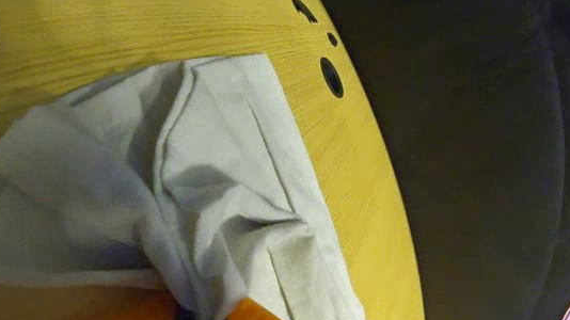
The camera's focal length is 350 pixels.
Which is nearer to the camera, would you say: the point at (x=384, y=286) or the point at (x=222, y=143)? Format: JSON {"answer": "point at (x=222, y=143)"}
Can you tell how far the point at (x=473, y=195) is from the camera in cm? Format: JSON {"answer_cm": 44}
I'd like the distance from the camera to the point at (x=0, y=100). [cm] Format: JSON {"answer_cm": 8}
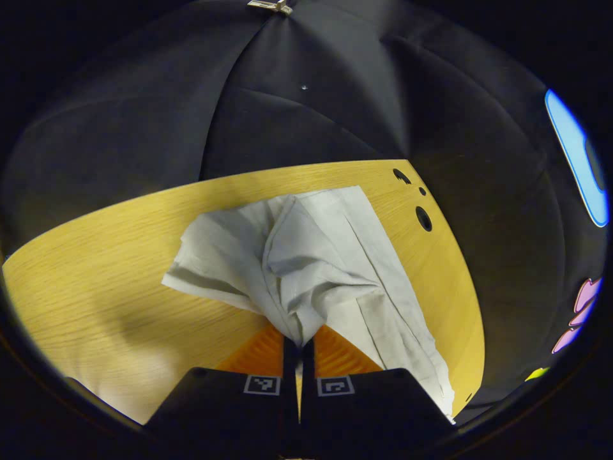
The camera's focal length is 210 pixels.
Which is nearer to the camera, would you say: the point at (x=340, y=181) or the small square black-and-white marker near (x=262, y=384)? Format: JSON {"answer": "small square black-and-white marker near (x=262, y=384)"}
Can you tell how far the point at (x=169, y=308) is from the camera in cm? Format: JSON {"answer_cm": 10}
I'd like the distance from the camera to the point at (x=423, y=241). [cm] Format: JSON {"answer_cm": 30}
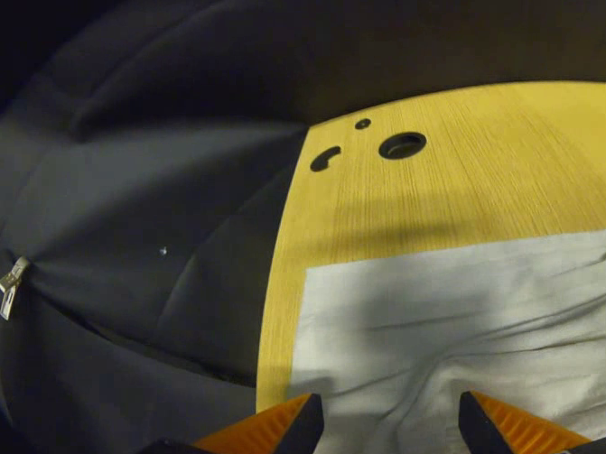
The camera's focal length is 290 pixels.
Which is nearer to the camera, would you say: the point at (x=351, y=315) or the point at (x=521, y=111)? Format: JSON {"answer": "point at (x=351, y=315)"}
Can you tell how far the yellow wooden table near (x=514, y=156) is from the camera in cm? Format: JSON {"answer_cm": 21}
I'd like the distance from the camera to the point at (x=268, y=154). [cm] Format: JSON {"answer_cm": 46}
